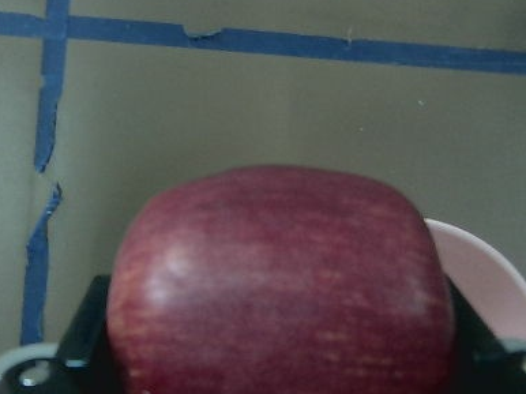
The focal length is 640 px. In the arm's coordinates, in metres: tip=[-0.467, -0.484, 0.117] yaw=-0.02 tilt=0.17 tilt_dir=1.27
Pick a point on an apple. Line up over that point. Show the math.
Apple: at (281, 326)
Spot straight below the gripper: (266, 307)
Error right in the picture ≈ -0.001 m
Error up in the picture ≈ 0.010 m, after correcting for the viewing angle (in raw pixels, the point is below the landing spot)
Picture right, in the arm's axes = (cos(yaw), sin(yaw)) = (cos(-0.02), sin(-0.02)) = (1.000, -0.020)
Picture up, in the arm's axes = (-sin(yaw), cos(yaw)) = (0.020, 1.000)
Move = error right × picture right + error up × picture up = -0.001 × (1.000, -0.020) + 0.010 × (0.020, 1.000) = (-0.001, 0.010) m
Target = tip + move = (-0.467, -0.484) + (-0.001, 0.010) = (-0.468, -0.474) m
Distance to move = √((-0.001)² + 0.010²) = 0.010 m
Lined up to begin with (within 0.02 m)? 0.010 < 0.02, so yes
